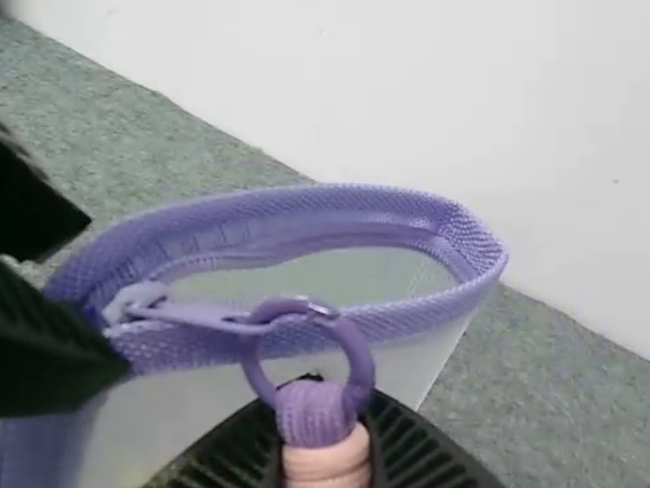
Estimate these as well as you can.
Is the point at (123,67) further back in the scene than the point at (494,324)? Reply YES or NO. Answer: YES
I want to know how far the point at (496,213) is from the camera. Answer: 520 mm
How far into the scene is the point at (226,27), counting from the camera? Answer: 540 mm
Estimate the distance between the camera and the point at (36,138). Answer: 487 mm
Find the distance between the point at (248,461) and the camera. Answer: 100 mm
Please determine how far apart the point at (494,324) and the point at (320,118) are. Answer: 236 mm
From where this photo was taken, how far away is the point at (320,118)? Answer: 545 mm
